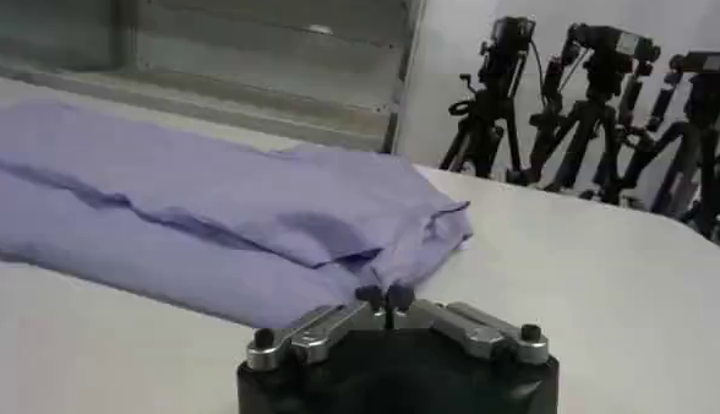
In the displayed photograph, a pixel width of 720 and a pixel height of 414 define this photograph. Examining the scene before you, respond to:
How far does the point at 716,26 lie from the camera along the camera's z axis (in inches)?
51.17

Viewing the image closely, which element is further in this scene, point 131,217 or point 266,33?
point 266,33

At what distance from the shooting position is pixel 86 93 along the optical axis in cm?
104.2

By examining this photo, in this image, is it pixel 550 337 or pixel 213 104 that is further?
pixel 213 104

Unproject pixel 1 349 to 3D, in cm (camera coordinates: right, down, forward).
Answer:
(-16.1, 6.4, 18.7)

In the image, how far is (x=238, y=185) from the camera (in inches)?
15.14

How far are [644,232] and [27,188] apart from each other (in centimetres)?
63.7

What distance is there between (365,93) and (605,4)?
2.812ft

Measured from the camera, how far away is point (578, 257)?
0.383 metres

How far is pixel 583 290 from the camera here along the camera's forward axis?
32.6 cm

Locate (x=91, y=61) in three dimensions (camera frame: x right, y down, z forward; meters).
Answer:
(-0.808, -0.436, 1.240)

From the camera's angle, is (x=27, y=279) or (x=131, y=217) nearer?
(x=27, y=279)

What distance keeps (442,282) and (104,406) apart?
0.216 meters

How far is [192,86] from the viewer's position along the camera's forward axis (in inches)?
48.29

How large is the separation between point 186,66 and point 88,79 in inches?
13.11

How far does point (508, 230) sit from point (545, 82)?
73.6 cm

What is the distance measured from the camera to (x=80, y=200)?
325 mm

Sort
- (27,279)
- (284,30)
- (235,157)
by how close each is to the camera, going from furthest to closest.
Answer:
(284,30) → (235,157) → (27,279)

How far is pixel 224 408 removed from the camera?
175mm

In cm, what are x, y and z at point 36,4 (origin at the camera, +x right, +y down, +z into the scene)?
(-81.0, -50.6, 103.9)

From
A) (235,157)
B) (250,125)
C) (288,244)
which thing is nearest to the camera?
(288,244)

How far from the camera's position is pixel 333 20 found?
4.086 feet

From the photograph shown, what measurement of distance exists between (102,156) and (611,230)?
0.563 metres
